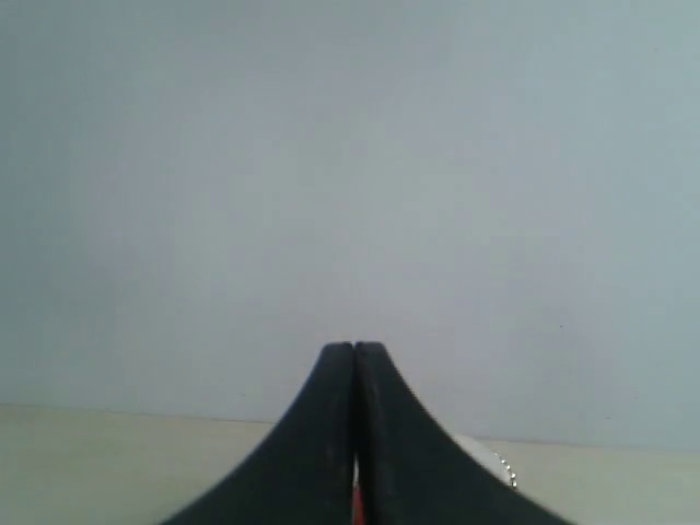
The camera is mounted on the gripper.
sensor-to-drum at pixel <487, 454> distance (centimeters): 46.8
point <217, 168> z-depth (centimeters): 64.4
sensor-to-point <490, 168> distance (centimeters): 68.0
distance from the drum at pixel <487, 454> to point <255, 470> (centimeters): 44.8
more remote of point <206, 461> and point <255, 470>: point <206, 461>
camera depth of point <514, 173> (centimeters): 68.4
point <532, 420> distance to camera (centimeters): 74.2
